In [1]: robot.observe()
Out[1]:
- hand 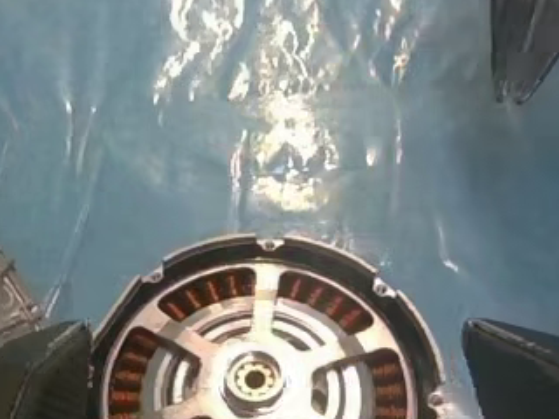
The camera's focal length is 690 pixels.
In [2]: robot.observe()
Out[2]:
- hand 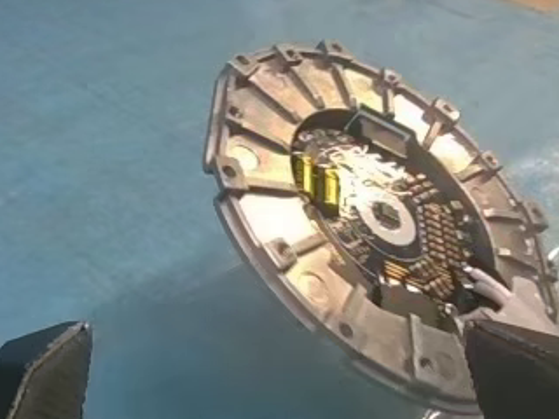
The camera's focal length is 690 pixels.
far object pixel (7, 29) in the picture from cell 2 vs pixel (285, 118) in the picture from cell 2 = Pixel (7, 29) in the picture from cell 2
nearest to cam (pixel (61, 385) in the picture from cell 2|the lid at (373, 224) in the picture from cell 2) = Pixel (61, 385) in the picture from cell 2
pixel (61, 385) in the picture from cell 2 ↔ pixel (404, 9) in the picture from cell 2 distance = 45.7 centimeters
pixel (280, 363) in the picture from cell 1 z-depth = 18.0 centimeters
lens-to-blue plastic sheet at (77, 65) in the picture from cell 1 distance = 32.6 centimeters
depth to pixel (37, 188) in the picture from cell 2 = 23.2 centimeters
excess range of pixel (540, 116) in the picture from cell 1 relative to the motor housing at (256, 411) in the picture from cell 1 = 11.9 centimeters
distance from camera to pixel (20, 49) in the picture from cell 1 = 33.7 centimeters
